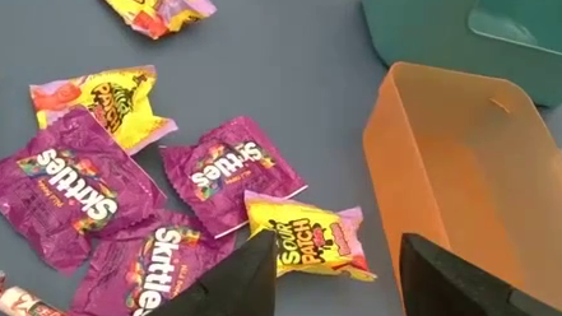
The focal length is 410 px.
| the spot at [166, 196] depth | 24.8cm |
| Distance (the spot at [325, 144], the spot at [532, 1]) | 36.4cm |
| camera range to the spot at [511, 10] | 50.3cm |
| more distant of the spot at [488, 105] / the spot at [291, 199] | The spot at [488, 105] |
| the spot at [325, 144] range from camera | 32.0cm |
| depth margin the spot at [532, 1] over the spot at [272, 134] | 17.8cm |
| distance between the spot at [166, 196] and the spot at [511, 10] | 48.3cm |
